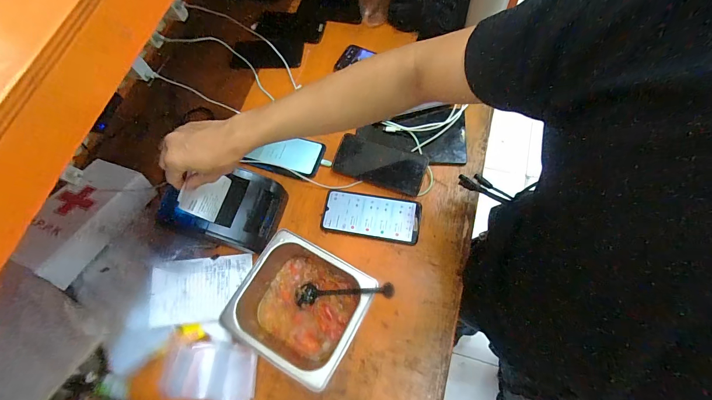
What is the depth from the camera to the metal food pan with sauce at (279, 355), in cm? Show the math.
Edges: (332, 253), (268, 361)
Real size parallel to the image plane ≈ 18.9 cm
Apparent size = √((332 − 268)² + (361 − 253)²) = 126 px
Focal length ≈ 330 px
Depth = focal length × real size ÷ apparent size = 330 × 18.9 ÷ 126 = 49.5 cm
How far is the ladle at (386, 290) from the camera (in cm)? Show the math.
Edges: (296, 296), (393, 286)
Real size parallel to the image plane ≈ 13.8 cm
Apparent size = √((393 − 296)² + (296 − 286)²) = 98 px
Depth = focal length × real size ÷ apparent size = 330 × 13.8 ÷ 98 = 46.5 cm
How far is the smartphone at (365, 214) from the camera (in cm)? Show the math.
Edges: (324, 208), (419, 224)
Real size parallel to the image plane ≈ 17.1 cm
Apparent size = √((419 − 324)² + (224 − 208)²) = 96 px
Depth = focal length × real size ÷ apparent size = 330 × 17.1 ÷ 96 = 58.8 cm
